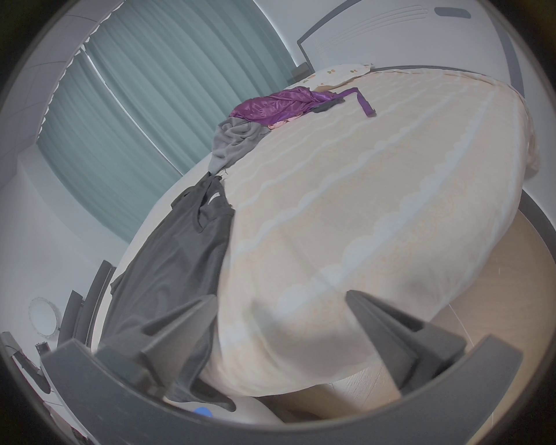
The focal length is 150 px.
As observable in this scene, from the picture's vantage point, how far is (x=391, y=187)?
0.107 metres

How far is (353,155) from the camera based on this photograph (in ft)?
0.525

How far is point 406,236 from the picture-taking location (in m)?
0.080

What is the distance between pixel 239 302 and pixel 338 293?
0.265ft

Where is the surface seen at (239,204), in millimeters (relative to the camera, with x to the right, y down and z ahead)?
(-59, -28, 225)

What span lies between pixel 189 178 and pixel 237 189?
2.353 ft

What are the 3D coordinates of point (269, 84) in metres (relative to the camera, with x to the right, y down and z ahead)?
(-0.084, -1.415, 1.202)

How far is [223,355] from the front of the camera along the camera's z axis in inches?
3.65

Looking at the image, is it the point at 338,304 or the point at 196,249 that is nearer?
the point at 338,304

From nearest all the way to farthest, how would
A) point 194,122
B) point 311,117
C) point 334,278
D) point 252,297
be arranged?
1. point 334,278
2. point 252,297
3. point 311,117
4. point 194,122

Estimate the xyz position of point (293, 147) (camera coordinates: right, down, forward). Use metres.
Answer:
(0.030, -0.142, 0.263)

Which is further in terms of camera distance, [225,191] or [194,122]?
[194,122]

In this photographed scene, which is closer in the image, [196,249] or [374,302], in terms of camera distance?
[374,302]

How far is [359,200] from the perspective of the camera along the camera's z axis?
0.118 m

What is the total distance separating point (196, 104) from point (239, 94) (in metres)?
0.441

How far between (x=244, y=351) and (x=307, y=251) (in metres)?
0.092

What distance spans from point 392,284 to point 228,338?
0.125 m

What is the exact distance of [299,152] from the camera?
23.4 centimetres

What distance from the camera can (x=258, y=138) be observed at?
44.4 centimetres

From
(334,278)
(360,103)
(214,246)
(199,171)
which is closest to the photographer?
(334,278)

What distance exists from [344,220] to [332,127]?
223 mm

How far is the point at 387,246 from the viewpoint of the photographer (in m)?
0.083

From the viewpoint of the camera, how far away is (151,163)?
1326mm
